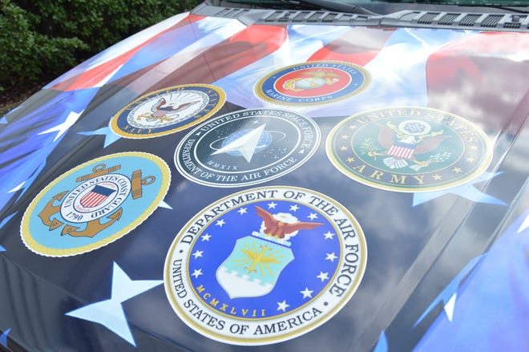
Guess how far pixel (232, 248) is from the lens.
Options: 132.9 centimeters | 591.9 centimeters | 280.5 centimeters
132.9 centimeters
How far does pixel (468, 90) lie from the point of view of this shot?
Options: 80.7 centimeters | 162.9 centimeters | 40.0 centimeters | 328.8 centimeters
162.9 centimeters
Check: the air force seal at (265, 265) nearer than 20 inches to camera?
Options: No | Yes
No
